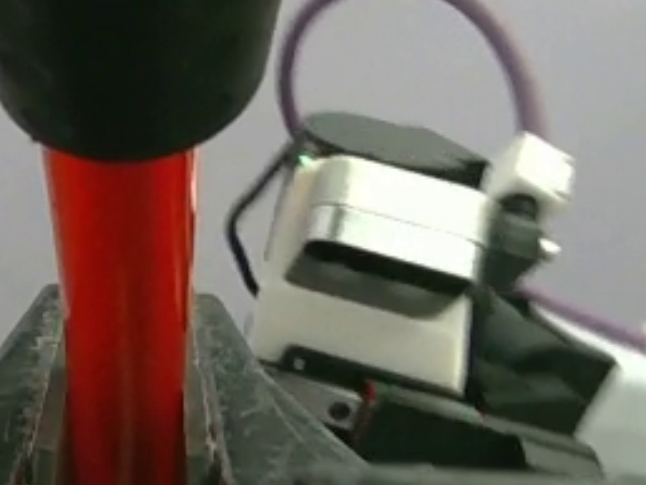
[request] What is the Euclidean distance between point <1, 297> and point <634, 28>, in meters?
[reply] 0.531 meters
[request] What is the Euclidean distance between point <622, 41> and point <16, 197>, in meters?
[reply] 0.477 meters
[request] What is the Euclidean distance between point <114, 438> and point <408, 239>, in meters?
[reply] 0.156 meters
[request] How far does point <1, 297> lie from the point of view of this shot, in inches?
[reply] 30.1 inches
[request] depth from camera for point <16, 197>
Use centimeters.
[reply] 73.8 centimeters
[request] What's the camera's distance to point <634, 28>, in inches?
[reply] 31.2 inches
